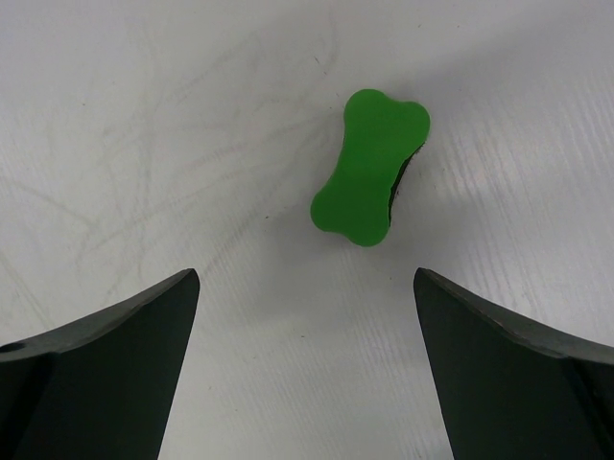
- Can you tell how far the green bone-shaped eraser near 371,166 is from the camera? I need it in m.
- 0.179 m.
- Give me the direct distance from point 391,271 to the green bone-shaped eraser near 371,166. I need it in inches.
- 2.3 in.
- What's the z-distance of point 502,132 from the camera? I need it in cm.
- 17.9 cm.
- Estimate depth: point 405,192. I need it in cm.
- 19.3 cm.
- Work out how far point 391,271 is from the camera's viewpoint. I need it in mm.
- 202 mm.
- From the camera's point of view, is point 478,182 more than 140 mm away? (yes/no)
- Yes.
